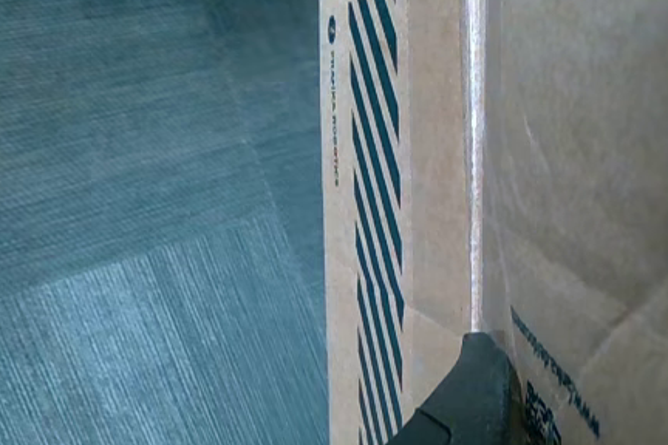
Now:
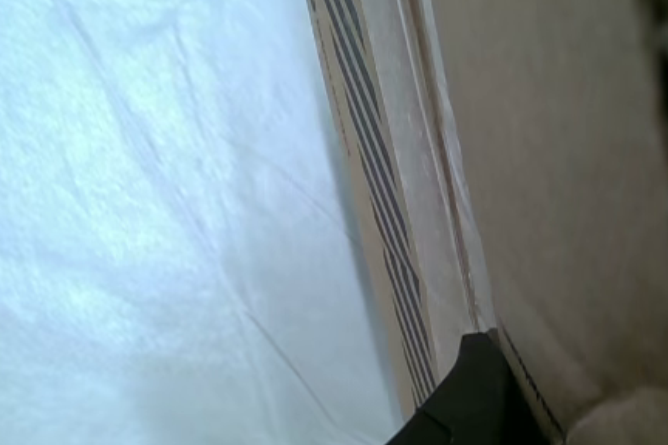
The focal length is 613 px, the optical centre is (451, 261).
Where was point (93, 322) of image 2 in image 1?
out of view
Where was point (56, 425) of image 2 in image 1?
out of view
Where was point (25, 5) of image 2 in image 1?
out of view
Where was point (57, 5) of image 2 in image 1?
out of view
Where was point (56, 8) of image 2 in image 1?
out of view
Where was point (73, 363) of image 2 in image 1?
out of view
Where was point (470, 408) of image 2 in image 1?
on the gripper
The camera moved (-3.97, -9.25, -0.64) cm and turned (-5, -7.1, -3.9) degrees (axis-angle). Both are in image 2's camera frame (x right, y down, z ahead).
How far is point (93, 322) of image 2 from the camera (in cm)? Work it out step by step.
Match in image 1: out of view, so can't triangulate
Depth by eye ≈ 23.1 cm
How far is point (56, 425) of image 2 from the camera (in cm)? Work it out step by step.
Match in image 1: out of view, so can't triangulate
Depth by eye ≈ 23.1 cm
